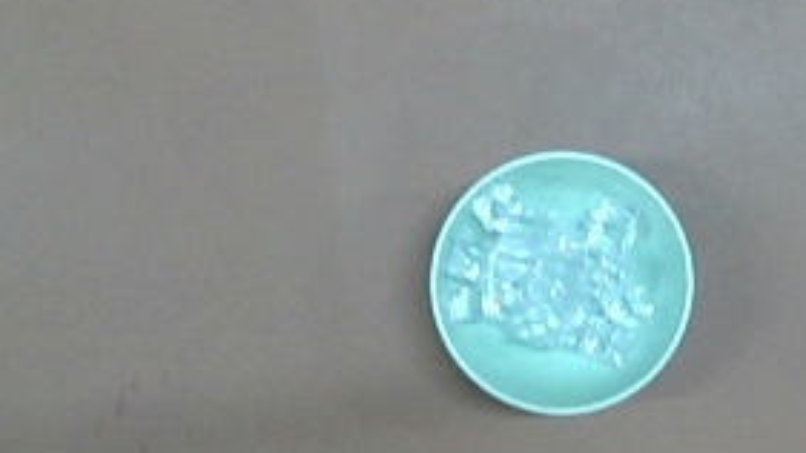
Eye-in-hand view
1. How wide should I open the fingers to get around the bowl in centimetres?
14cm
